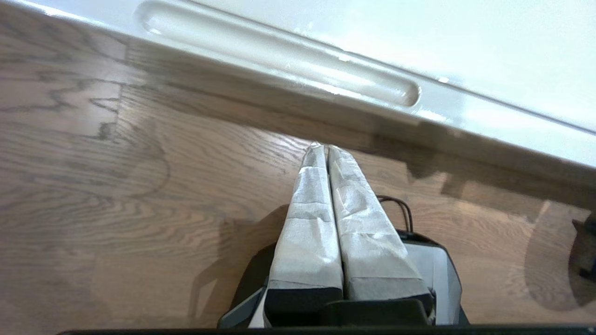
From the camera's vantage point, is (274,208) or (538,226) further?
(538,226)

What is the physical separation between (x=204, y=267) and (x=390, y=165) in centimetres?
56.0

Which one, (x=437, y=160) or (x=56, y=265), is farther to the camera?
(x=437, y=160)

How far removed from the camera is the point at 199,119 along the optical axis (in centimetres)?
69.6

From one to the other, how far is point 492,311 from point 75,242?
126.6 cm

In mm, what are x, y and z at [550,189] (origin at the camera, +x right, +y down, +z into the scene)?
(821, 56, 976)

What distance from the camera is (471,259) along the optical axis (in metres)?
0.958

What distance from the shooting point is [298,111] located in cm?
74.1

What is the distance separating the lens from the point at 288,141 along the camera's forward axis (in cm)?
75.4

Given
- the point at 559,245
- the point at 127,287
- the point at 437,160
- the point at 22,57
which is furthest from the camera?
the point at 559,245

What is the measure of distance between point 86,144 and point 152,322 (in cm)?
45.6

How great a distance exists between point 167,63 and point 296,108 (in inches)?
12.05

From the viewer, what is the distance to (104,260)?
27.98 inches

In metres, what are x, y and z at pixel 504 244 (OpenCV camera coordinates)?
(0.670, 0.233, 0.976)

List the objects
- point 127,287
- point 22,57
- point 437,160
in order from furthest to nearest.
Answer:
point 437,160, point 127,287, point 22,57

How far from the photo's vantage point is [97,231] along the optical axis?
69.6 centimetres

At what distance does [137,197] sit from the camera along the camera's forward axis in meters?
0.700

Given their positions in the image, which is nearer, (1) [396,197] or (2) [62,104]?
(2) [62,104]

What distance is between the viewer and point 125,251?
2.353ft

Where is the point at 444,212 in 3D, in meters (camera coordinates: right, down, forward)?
(0.437, 0.119, 0.897)

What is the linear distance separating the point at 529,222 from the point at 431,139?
0.495 meters

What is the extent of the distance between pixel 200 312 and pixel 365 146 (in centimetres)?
61.2

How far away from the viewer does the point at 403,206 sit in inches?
33.87
